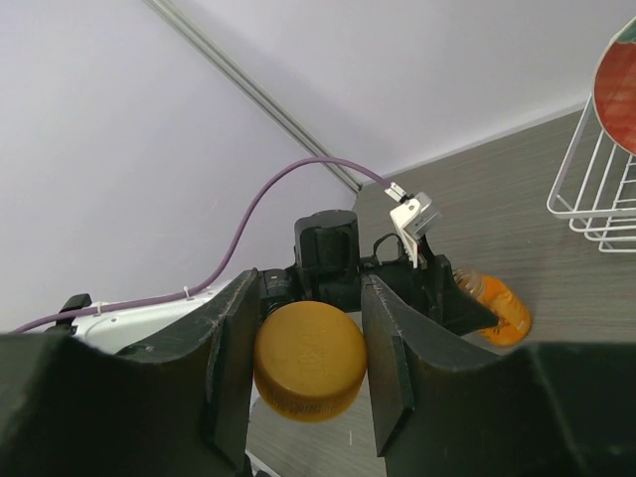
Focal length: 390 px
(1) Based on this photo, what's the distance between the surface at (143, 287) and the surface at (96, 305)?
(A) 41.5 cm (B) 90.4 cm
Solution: (A)
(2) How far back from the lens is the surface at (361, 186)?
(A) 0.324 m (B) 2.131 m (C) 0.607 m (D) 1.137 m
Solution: (D)
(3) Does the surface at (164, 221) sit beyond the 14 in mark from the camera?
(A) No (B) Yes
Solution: (B)
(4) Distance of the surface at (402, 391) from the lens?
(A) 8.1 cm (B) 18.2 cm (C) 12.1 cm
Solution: (A)
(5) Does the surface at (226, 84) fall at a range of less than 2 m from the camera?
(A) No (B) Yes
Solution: (B)
